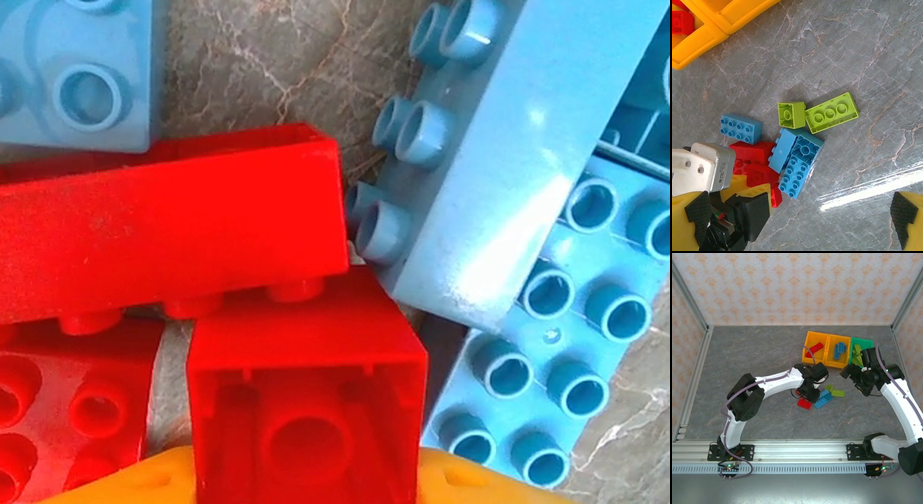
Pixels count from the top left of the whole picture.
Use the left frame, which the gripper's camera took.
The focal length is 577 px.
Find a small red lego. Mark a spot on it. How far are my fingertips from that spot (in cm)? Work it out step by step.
Where the fingertips would meet: pixel (306, 478), depth ≈ 9.4 cm
Small red lego: pixel (303, 425), depth ≈ 8.4 cm
Forward = object depth - fingertip depth = 8.4 - 9.4 = -1.0 cm
Right of the fingertips ≈ 0.0 cm
Down from the fingertips ≈ -1.1 cm
Total distance = √(forward² + right² + down²) = √((-1.0)² + 0.0² + (-1.1)²) = 1.5 cm
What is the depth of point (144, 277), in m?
0.081
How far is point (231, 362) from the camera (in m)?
0.076
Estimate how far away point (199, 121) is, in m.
0.104
